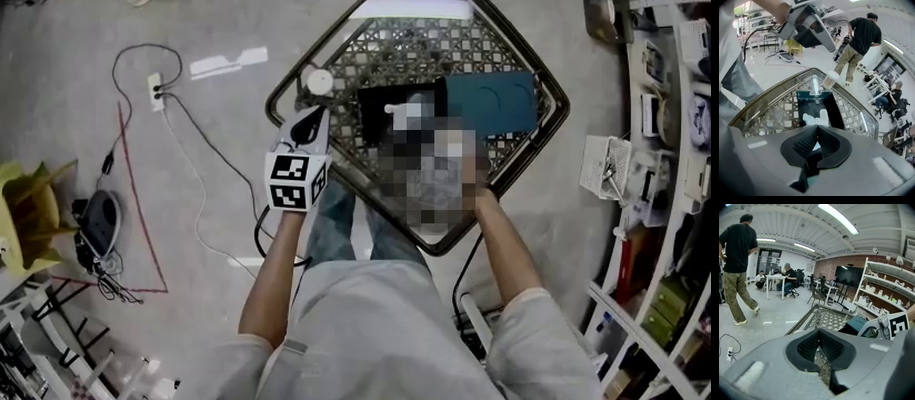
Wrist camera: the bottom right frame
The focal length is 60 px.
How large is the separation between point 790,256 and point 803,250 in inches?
41.56

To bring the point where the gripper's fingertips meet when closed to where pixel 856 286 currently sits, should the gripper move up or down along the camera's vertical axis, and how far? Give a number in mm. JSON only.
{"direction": "up", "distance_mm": 577}

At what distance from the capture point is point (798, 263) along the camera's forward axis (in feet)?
12.582

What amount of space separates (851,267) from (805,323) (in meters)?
2.333

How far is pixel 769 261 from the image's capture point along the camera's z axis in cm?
291.4

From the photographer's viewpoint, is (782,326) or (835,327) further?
(782,326)

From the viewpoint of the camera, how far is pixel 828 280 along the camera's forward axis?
3.372 meters

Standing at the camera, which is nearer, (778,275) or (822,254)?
(778,275)

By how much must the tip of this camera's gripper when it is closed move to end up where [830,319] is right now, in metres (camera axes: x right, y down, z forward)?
(0.097, 0.087, 0.340)

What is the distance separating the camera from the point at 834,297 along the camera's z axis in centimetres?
286.9

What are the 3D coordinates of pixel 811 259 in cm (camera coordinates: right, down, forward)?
(-43.6, -356.5, 416.3)

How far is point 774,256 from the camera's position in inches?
114.60

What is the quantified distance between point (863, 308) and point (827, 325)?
2.206 metres

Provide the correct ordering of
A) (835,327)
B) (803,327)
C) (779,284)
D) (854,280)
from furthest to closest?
(779,284) → (854,280) → (835,327) → (803,327)

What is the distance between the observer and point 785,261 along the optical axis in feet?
11.013

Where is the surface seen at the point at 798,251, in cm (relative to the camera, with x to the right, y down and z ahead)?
(-138.2, -374.9, 333.8)

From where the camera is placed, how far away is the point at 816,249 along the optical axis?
2834 millimetres

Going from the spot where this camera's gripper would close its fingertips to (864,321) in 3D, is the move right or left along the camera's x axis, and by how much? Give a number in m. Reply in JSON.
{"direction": "right", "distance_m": 0.364}

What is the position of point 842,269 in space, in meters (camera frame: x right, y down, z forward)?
(1.023, -1.264, 2.003)

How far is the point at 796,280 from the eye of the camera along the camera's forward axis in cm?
207.2

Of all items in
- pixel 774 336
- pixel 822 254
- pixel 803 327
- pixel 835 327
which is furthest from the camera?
pixel 822 254

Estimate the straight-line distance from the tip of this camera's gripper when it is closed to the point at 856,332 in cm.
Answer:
28.5

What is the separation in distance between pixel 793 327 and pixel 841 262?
350.6cm

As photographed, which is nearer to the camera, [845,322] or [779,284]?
[845,322]

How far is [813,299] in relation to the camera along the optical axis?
2.525m

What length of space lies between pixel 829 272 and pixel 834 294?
151.0 cm

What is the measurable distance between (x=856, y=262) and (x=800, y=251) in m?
3.881
